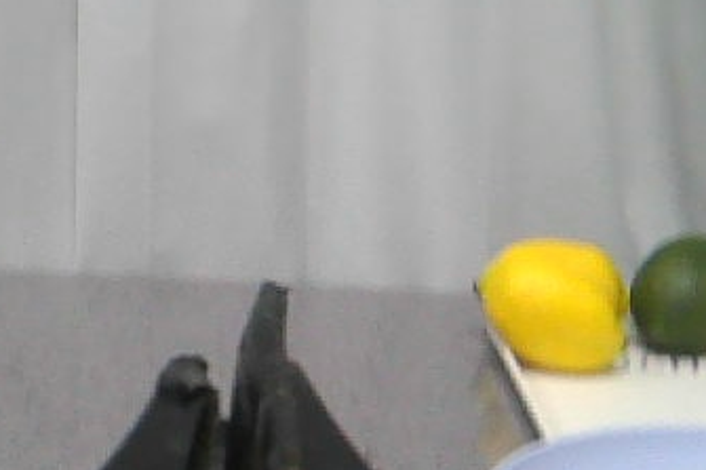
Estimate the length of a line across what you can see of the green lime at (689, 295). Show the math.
Real size: about 7.3 cm
Edges: (680, 352), (700, 236)
Size in the image = sqrt((700 - 680)^2 + (352 - 236)^2) = 118 px
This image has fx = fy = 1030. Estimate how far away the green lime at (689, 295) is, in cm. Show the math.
Distance from the camera = focal length * real size / size in the image = 1030 * 7.3 / 118 = 63.7 cm
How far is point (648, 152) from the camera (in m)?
0.77
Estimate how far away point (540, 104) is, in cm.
77.2
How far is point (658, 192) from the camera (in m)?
0.78
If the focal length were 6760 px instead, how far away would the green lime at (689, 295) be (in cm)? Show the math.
Distance from the camera = focal length * real size / size in the image = 6760 * 7.3 / 118 = 418.2 cm
